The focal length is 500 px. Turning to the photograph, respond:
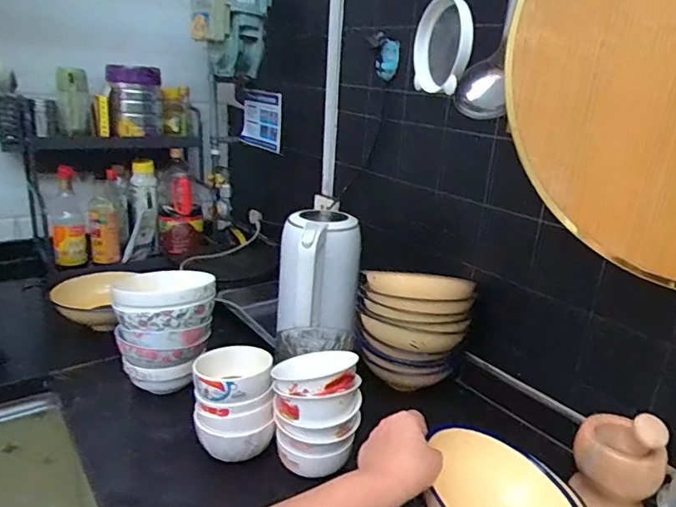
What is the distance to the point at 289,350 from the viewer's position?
75.4cm

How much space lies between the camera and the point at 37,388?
887 mm

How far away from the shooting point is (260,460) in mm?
740

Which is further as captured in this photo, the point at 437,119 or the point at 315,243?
the point at 437,119

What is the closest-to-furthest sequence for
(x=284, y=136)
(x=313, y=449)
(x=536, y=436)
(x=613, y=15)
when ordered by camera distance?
(x=613, y=15), (x=313, y=449), (x=536, y=436), (x=284, y=136)

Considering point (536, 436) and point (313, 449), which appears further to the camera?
point (536, 436)

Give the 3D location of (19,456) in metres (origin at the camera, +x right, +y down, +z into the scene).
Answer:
(-0.558, 0.358, 0.929)

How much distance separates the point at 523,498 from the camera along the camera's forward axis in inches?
21.12

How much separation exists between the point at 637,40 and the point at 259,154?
3.791 ft

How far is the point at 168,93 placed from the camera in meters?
1.342

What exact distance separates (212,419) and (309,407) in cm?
13.5

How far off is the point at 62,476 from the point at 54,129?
0.796 m

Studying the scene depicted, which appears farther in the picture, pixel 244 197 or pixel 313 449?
pixel 244 197

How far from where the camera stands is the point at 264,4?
4.065 ft

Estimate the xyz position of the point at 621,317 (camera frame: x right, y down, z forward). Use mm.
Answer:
(404, 92, 693)

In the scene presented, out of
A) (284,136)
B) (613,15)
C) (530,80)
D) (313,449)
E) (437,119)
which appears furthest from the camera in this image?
(284,136)

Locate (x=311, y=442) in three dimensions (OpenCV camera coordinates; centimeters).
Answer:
(-3.3, 23.8, 63.9)

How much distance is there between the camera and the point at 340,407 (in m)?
0.638

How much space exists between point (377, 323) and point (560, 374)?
0.994 feet

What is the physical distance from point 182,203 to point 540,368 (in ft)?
3.283

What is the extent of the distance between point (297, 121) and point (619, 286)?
1.001m

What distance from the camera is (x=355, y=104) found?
1.120 meters

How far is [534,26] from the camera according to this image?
1.765 feet
